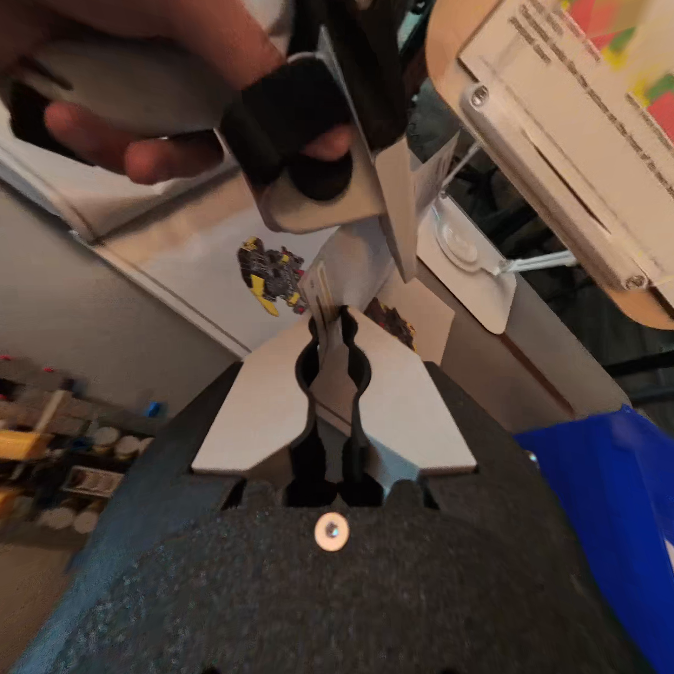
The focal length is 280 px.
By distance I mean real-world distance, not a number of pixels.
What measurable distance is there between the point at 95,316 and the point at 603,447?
34.9 cm

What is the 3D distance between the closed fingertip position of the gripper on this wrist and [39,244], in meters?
0.169

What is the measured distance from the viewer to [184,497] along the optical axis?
58mm

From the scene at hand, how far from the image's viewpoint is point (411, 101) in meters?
2.188

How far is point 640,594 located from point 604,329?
2891mm

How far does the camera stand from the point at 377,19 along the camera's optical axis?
0.274 ft

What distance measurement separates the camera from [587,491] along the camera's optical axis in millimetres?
206

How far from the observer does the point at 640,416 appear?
215mm

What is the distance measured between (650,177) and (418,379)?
0.275 meters

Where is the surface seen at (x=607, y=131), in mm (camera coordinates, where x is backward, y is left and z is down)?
(-207, -199, -151)

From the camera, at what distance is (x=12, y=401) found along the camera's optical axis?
4.95 inches

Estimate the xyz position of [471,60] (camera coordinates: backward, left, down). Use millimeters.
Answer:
(-215, -102, -210)

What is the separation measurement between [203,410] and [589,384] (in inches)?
21.60

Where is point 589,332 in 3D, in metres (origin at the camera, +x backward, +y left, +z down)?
(-2.124, -1.898, -0.033)

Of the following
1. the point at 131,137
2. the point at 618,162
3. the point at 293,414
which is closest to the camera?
the point at 293,414

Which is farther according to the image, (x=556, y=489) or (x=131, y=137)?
(x=556, y=489)

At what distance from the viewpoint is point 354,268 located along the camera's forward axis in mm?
142

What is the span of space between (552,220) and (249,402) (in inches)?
11.36

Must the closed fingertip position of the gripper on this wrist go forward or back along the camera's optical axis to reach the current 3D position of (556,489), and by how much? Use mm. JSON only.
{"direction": "forward", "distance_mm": 73}

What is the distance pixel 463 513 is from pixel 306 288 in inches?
3.36

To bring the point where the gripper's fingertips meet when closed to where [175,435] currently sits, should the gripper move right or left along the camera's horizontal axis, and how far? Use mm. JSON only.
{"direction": "left", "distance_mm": 40}

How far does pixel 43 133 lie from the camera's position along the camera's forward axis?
0.330 ft

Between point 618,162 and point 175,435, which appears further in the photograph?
point 618,162

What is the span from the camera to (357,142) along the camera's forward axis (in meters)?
0.110

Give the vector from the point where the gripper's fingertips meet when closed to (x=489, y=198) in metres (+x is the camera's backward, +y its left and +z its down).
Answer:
(-1.739, -1.023, -0.909)

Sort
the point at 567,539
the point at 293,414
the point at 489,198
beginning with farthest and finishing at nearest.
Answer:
the point at 489,198 → the point at 293,414 → the point at 567,539

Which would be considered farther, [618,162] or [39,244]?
[618,162]
